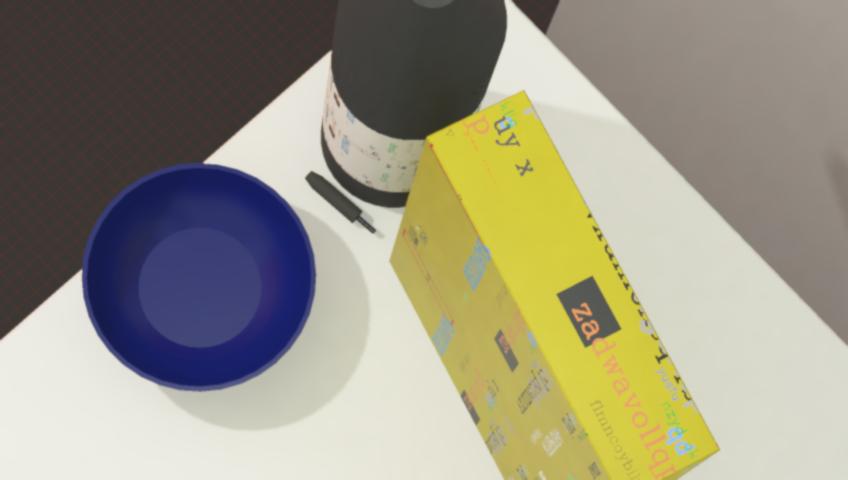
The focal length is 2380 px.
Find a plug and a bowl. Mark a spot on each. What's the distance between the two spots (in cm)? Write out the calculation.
Plug: at (337, 199), depth ~ 142.9 cm
Bowl: at (198, 277), depth ~ 141.8 cm
Offset in the image plane ~ 9.5 cm
Depth offset = 142.9 - 141.8 = 1.1 cm
Straight-line distance = sqrt(offset in the image plane**2 + depth offset**2) = sqrt(9.5**2 + 1.1**2) = 9.6 cm
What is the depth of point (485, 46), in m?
1.208
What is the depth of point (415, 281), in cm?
137.8
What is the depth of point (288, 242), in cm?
140.8
